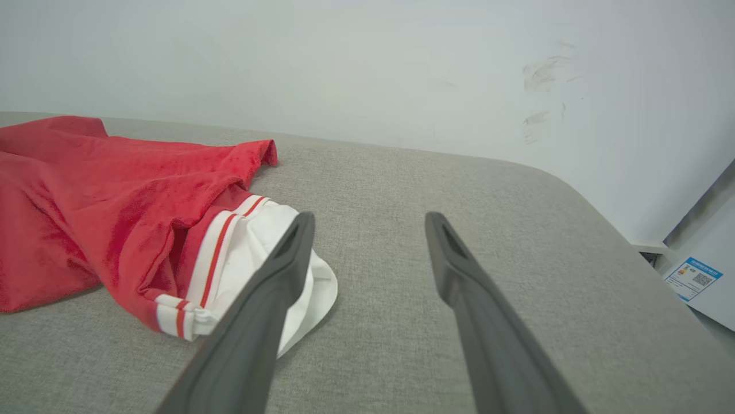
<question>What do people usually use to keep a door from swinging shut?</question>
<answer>A doorstop</answer>
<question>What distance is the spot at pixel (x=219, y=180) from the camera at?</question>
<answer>0.247 m</answer>
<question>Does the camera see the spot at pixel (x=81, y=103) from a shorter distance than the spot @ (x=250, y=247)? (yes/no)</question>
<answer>no</answer>
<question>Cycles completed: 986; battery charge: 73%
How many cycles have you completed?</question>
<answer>986 cycles</answer>
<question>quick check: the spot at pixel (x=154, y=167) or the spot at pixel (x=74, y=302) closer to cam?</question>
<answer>the spot at pixel (x=74, y=302)</answer>
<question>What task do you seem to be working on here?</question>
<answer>Handling or folding a red and white piece of clothing or cloth.</answer>
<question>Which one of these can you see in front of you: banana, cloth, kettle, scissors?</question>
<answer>Cloth</answer>
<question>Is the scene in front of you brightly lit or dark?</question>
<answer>Bright</answer>
